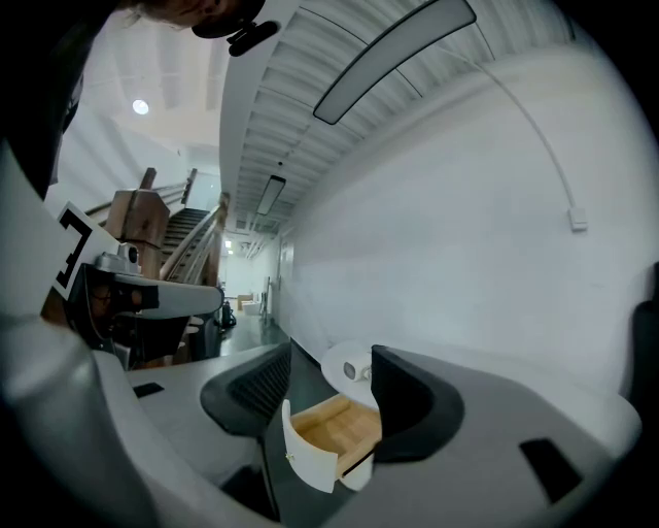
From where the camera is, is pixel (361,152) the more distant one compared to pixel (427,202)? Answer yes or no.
yes

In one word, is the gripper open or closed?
Open

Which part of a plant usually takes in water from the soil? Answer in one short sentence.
The roots usually take in water from the soil.

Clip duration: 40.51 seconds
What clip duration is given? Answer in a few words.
40.51 seconds

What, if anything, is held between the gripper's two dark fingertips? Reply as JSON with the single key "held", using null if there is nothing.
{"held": null}

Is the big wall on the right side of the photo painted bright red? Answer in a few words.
No, it's white.

